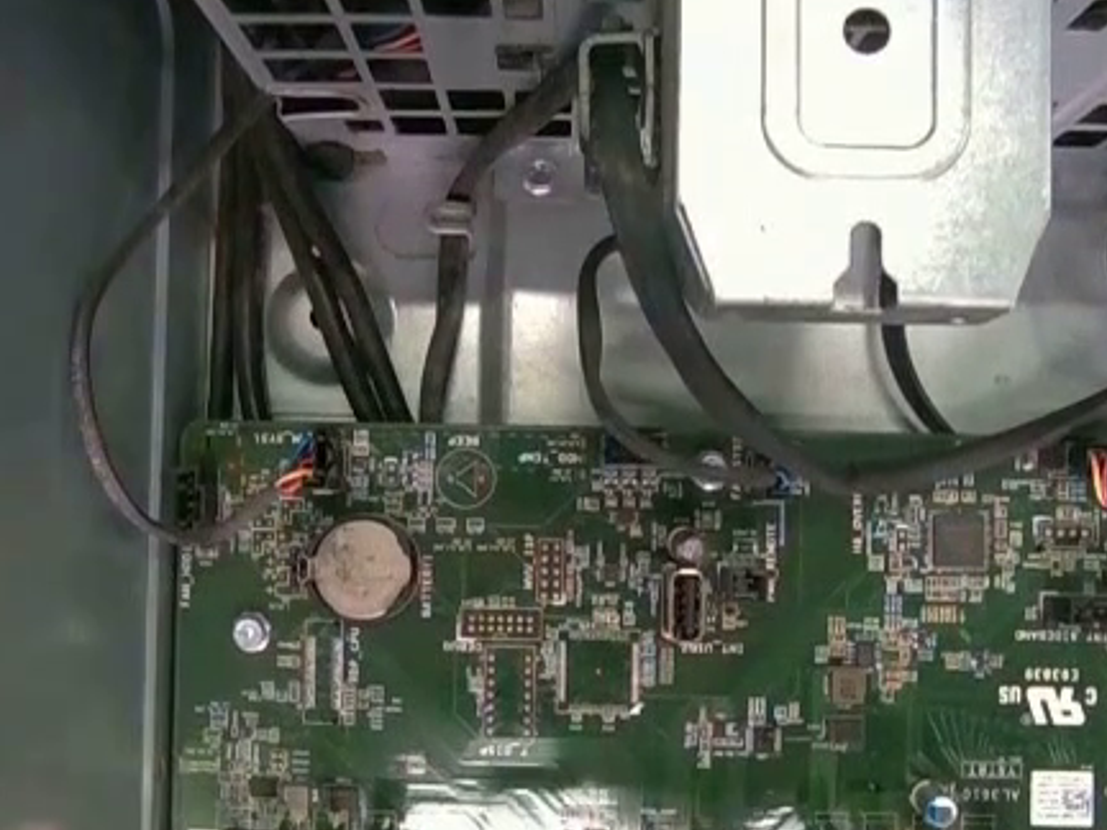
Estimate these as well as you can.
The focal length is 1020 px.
Q1. Which way, right or left in the camera's view, would the coin battery seen at 357,564 move if kicked on the side turned away from the metal drive cage?
A1. right

Q2. Looking from the camera, should the label 'the metal drive cage is on the right of the coin battery seen at 357,564' be rejected?
A2. no

Q3. Would the metal drive cage need a longer hook than the coin battery seen at 357,564 to pull it in to the camera?
A3. no

Q4. Is `depth(the coin battery seen at 357,564) - depth(the metal drive cage)` negative or positive?
A4. positive

